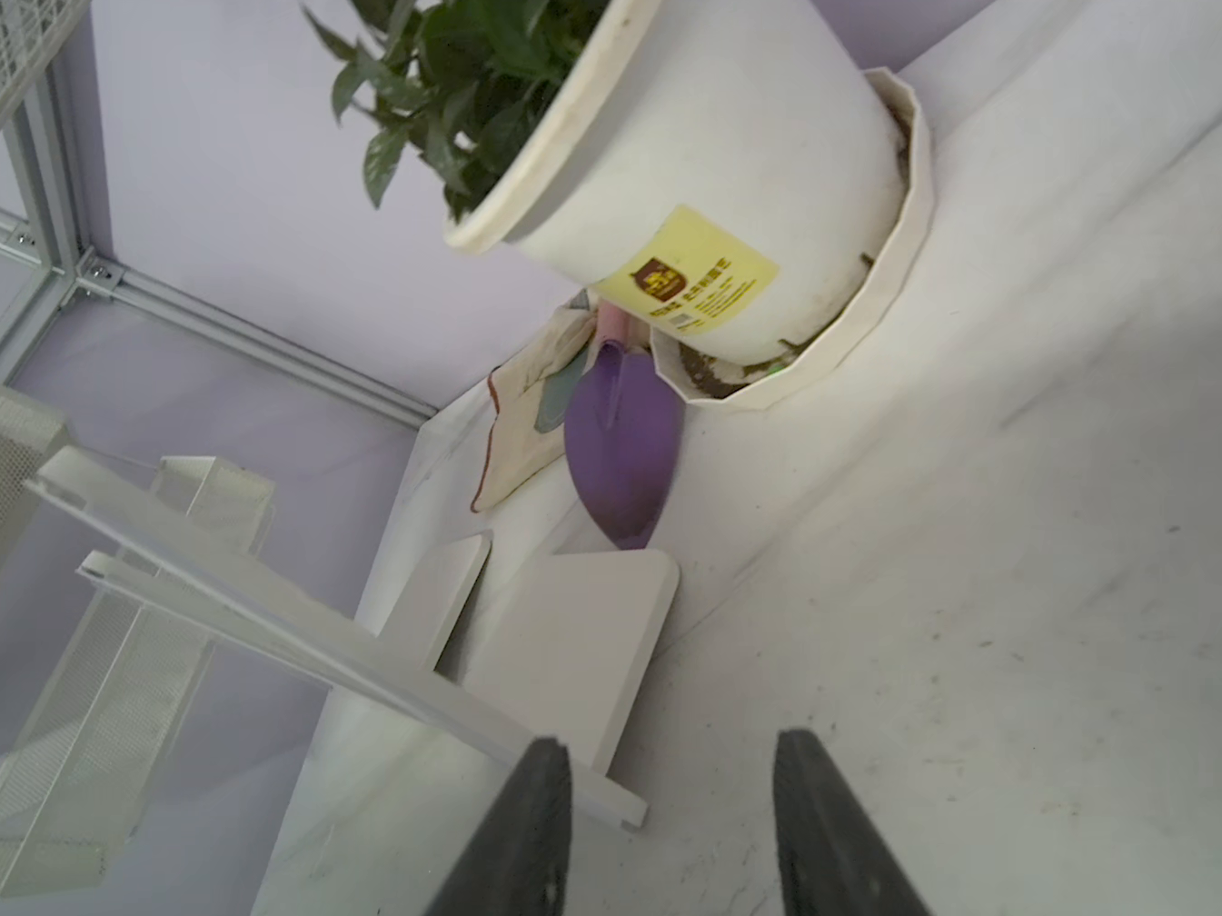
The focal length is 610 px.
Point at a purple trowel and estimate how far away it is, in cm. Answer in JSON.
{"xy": [622, 443], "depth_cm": 32.1}
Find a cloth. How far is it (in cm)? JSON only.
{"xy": [531, 413], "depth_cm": 48.1}
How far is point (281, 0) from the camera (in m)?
0.36
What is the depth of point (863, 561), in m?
0.21
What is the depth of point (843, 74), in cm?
22.7
